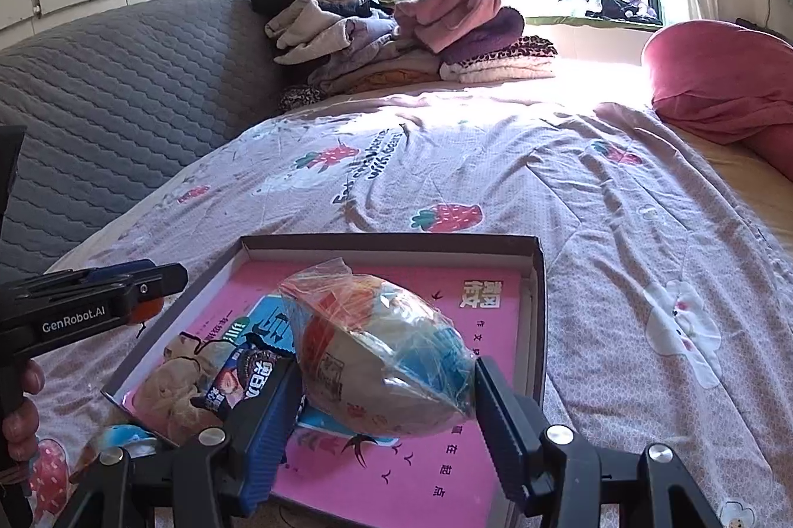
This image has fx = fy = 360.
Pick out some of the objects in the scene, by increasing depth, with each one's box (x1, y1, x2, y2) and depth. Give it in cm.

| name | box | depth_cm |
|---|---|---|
| folded clothes pile | [440, 36, 558, 83] | 92.4 |
| beige cloth item | [440, 56, 554, 83] | 92.9 |
| beige cloth item | [274, 18, 353, 65] | 102.2 |

